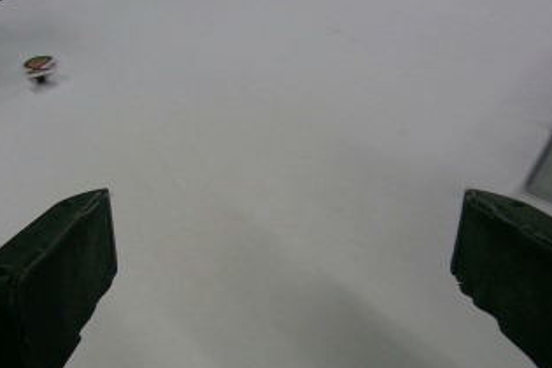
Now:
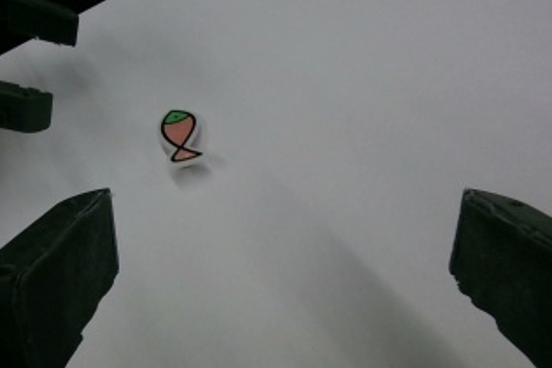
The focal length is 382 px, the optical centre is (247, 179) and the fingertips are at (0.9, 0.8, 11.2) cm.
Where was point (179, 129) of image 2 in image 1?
[38, 62]
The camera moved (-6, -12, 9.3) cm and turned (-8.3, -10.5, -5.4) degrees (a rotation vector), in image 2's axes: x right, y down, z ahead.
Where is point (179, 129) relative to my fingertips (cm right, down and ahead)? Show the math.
Match in image 1: (38, 62)
Lens distortion: small
Corrected for the turn = (38, 62) rotated by (8.3, 10.5, 5.4) degrees = (126, -6)
Parallax in y = -6 - 129 = -135 px
Pixels from centre = -6 - 179 = -185 px
Depth = (focal length × move down - pixels from centre × move ahead) / parallax = (382 × (-12) - (-185) × 9.3) / (-135) = (-4584 - (-1720.5)) / (-135) = -2863.5 / (-135) = 21.2 cm
Right of the camera = (x - centre x) × depth / focal length = (179 - 247) × 21.2 / 382 = -3.8 cm
Down from the camera = (y - centre y) × depth / focal length = (129 - 179) × 21.2 / 382 = -2.8 cm
Offset = (right, down, depth) - fingertips = (-3.8, -2.8, 21.2) - (0.9, 0.8, 11.2) = (-4.7, -3.6, 10.0) cm
If I closed now, would that point be between the fingertips? no
